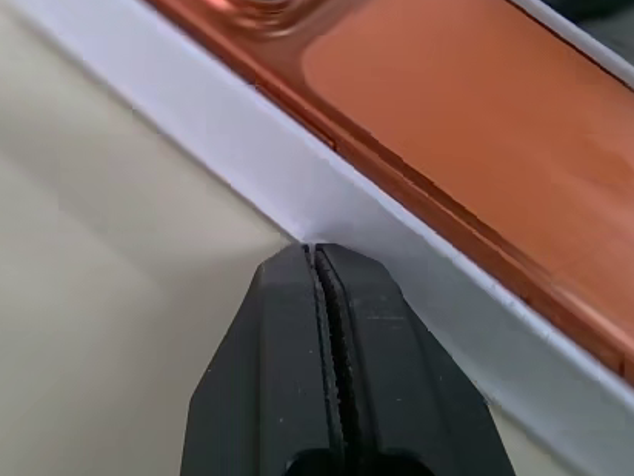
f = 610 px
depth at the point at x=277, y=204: 99 mm
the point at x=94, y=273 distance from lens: 90 mm
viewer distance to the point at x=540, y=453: 104 mm
